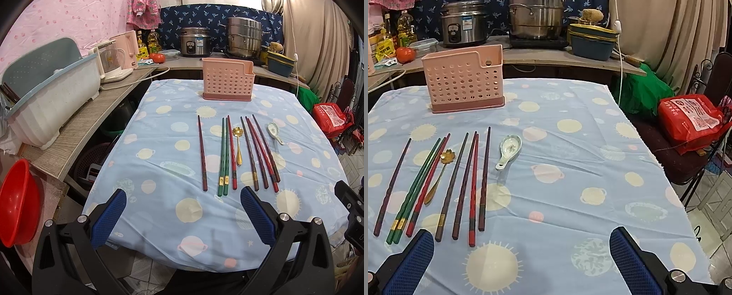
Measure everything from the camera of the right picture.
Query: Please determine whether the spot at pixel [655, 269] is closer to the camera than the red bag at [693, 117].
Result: yep
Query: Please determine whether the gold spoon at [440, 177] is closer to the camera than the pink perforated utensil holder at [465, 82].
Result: yep
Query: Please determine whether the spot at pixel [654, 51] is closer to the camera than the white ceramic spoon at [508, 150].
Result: nope
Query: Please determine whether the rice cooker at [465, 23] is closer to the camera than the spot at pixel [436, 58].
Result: nope
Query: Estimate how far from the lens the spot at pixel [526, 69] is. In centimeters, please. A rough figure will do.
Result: That's 91 cm.
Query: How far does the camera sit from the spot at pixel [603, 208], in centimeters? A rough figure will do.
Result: It's about 30 cm away.
